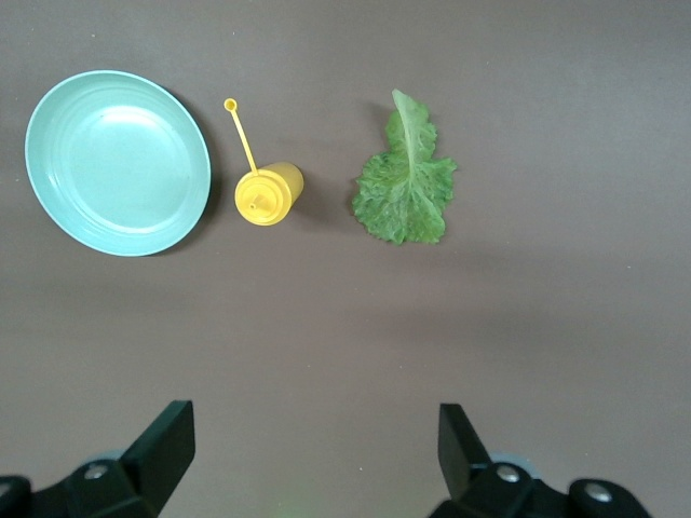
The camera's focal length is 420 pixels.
Prompt: How far away from the viewer does the leaf sit in millimetres? Reply in plain English.
Response: Around 474 mm.

Prompt: how wide would u say the plate is
I need it in millimetres. Reply in plain English.
Response: About 197 mm.

Prompt: Depth reading at the plate in millimetres? Reply in plain English.
Response: It's 469 mm away.

